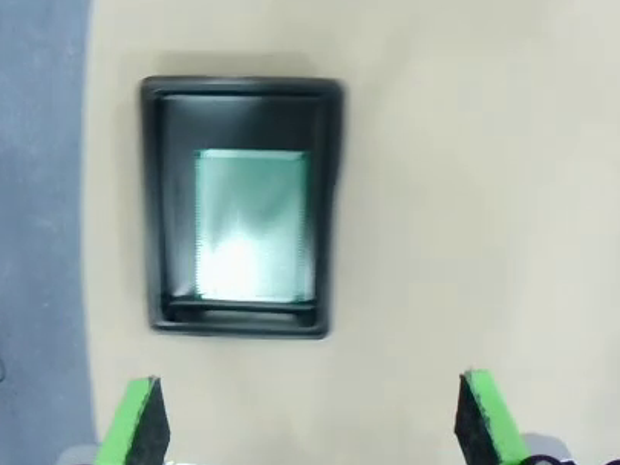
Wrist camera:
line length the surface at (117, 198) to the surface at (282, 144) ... 5.3 in.
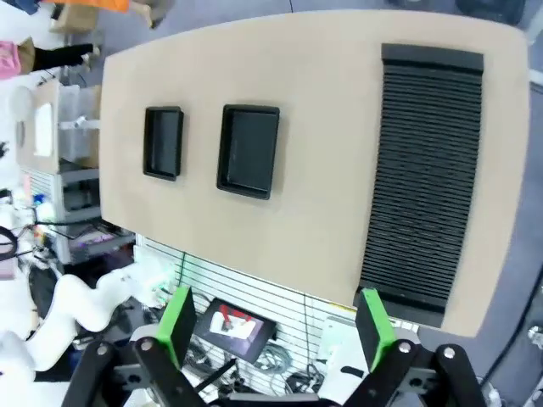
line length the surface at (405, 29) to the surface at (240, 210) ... 20.6 in.
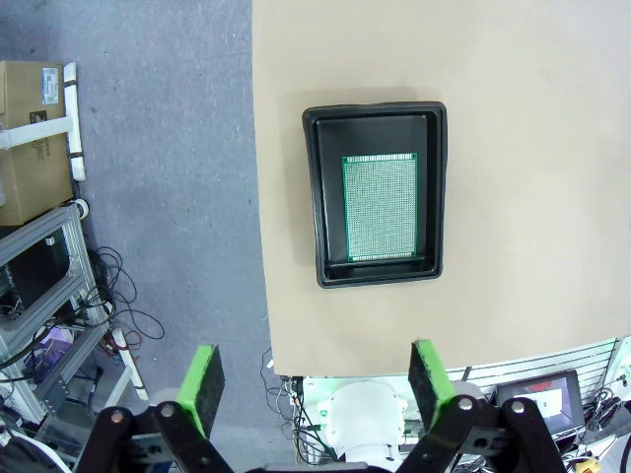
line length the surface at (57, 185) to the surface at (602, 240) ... 64.8 in.
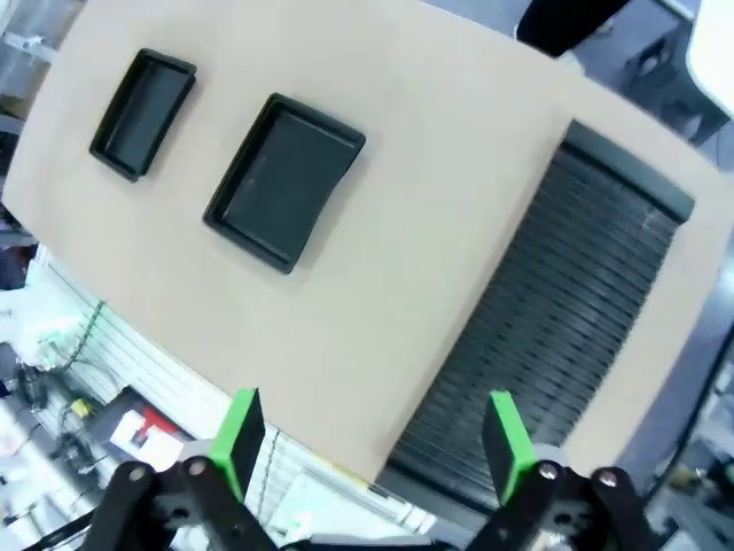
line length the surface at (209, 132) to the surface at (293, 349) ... 12.5 in.
